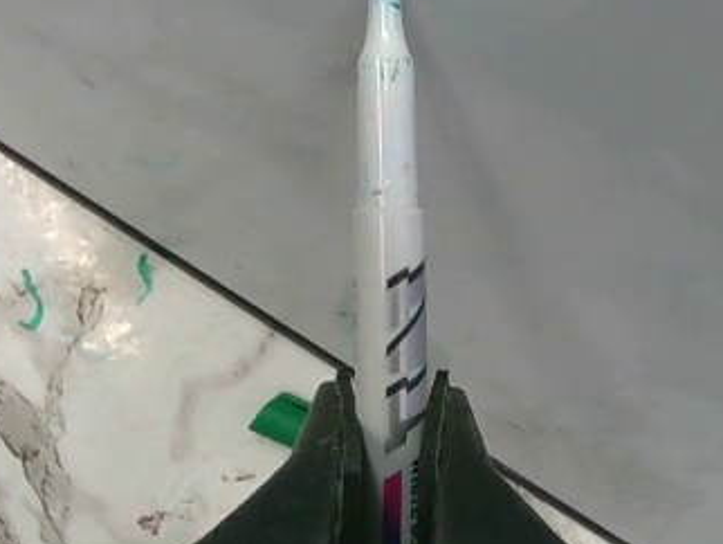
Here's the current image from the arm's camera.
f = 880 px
Query: Let me know the depth of the spot at [506, 372]. Answer in mm.
Result: About 269 millimetres.
Query: Depth to the spot at [66, 158], please. Answer in mm.
Result: That's 280 millimetres.
Query: What's the depth of the spot at [634, 124] in this frame in mm?
Result: 271 millimetres from the camera.
Query: Please compute the straight-line distance between the spot at [672, 221] and the spot at [506, 372]. Answer in mm.
Result: They're about 70 millimetres apart.
